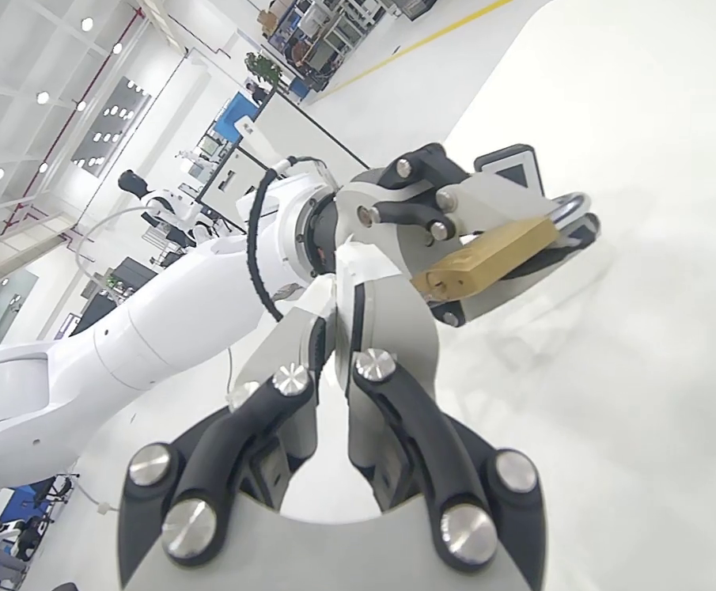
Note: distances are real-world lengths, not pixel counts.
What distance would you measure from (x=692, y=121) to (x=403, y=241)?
0.261 meters

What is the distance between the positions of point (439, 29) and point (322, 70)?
2315 millimetres

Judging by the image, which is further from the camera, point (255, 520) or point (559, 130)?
point (559, 130)

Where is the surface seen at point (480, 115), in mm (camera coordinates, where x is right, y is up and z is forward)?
(166, 238, 504)

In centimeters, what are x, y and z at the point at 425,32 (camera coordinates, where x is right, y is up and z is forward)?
(63.5, 236.8, 330.4)

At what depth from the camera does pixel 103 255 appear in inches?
197.73

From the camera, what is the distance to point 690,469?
0.193 m

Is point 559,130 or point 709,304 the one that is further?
point 559,130

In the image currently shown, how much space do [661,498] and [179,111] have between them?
6.368 metres

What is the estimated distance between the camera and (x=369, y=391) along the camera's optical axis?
0.085m

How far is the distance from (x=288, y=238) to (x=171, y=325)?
14.6 cm

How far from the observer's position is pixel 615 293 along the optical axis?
26.5 centimetres

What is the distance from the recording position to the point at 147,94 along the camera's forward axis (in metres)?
5.103

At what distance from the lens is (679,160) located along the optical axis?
27.2 centimetres

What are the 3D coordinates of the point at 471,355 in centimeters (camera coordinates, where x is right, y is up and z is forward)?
(9.7, -5.0, 33.3)

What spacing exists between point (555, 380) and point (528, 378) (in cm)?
1.9

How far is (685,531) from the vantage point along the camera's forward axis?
183 millimetres

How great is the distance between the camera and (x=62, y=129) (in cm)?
472.5

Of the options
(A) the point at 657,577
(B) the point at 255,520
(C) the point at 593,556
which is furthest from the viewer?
(C) the point at 593,556

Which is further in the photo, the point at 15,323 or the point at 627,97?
the point at 15,323

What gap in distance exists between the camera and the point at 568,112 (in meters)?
0.382

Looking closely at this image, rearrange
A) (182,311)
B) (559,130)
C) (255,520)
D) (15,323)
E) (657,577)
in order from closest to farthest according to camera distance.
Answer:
(255,520) < (657,577) < (182,311) < (559,130) < (15,323)

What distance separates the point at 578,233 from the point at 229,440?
0.385ft
